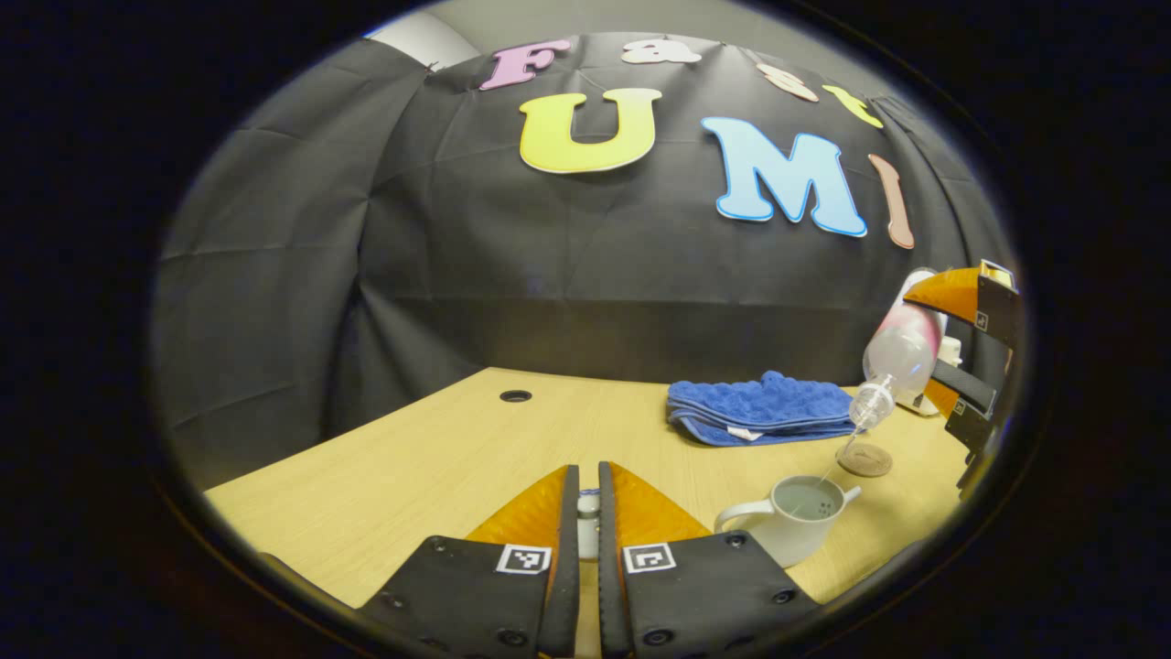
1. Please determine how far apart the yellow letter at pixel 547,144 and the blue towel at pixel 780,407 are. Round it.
72 centimeters.
